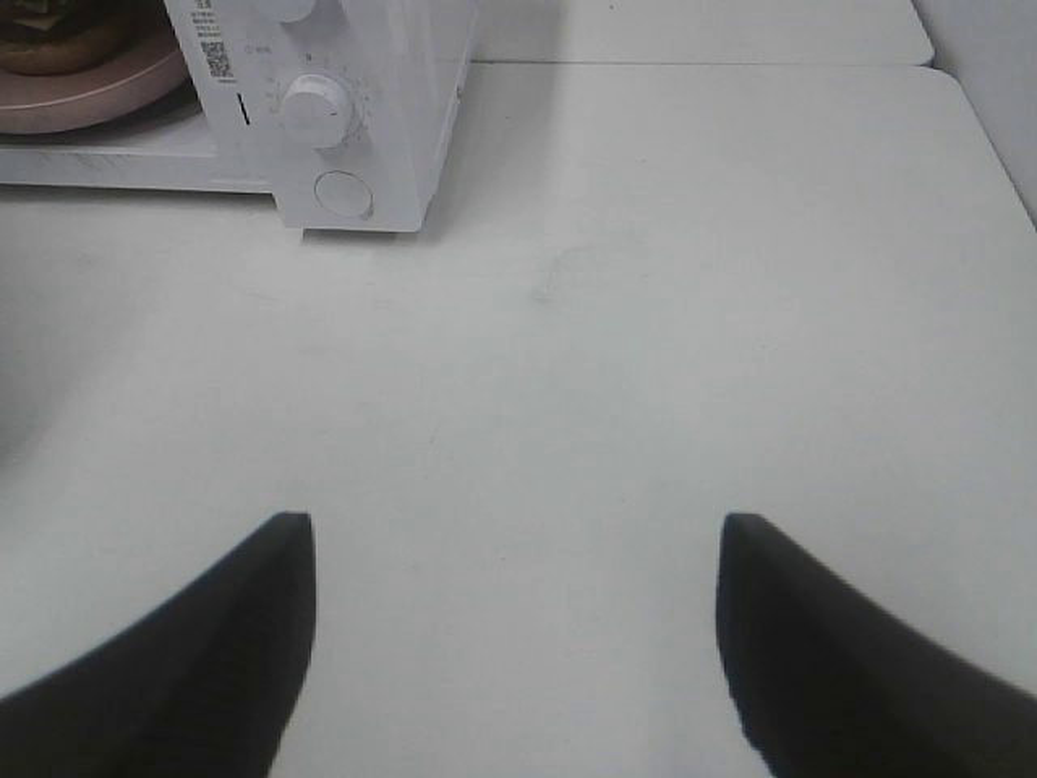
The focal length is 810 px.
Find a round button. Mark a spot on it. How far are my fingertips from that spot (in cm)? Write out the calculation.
Where the fingertips would meet: pixel (520, 568), depth ≈ 12.0 cm
Round button: pixel (341, 190), depth ≈ 50.6 cm
Forward = object depth - fingertip depth = 50.6 - 12.0 = 38.6 cm
Right of the fingertips ≈ -11.1 cm
Down from the fingertips ≈ -13.6 cm
Distance = √(forward² + right² + down²) = √(38.6² + (-11.1)² + (-13.6)²) = 42.4 cm
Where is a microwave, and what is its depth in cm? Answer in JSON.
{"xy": [315, 104], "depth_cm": 44.4}
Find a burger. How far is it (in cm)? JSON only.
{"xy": [49, 36], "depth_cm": 56.9}
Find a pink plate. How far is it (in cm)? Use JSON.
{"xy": [38, 104], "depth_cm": 51.3}
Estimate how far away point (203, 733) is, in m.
0.078
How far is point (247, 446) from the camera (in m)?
0.433
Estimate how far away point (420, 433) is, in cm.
43.5
